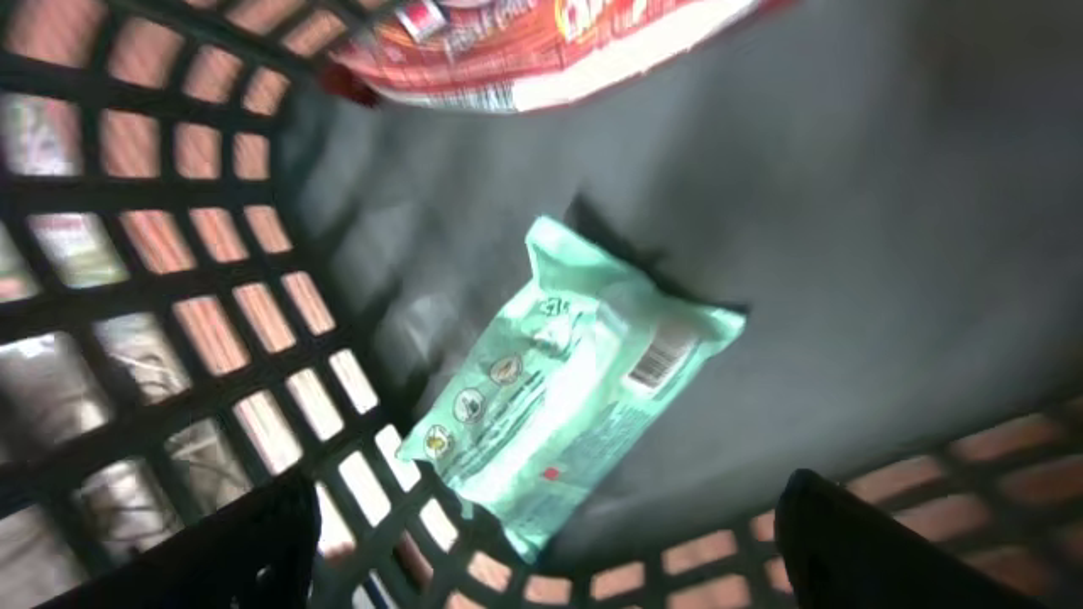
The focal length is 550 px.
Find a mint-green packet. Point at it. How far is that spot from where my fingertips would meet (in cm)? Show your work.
Where the fingertips would meet: at (540, 500), depth ≈ 9.5 cm
Mint-green packet: at (593, 349), depth ≈ 18.5 cm
Forward = object depth - fingertip depth = 18.5 - 9.5 = 9.0 cm
Right of the fingertips ≈ 1.7 cm
Down from the fingertips ≈ -1.9 cm
Straight-line distance = √(forward² + right² + down²) = √(9.0² + 1.7² + (-1.9)²) = 9.4 cm
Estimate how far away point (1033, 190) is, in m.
0.181
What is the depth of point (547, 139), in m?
0.210
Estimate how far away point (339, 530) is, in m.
0.182
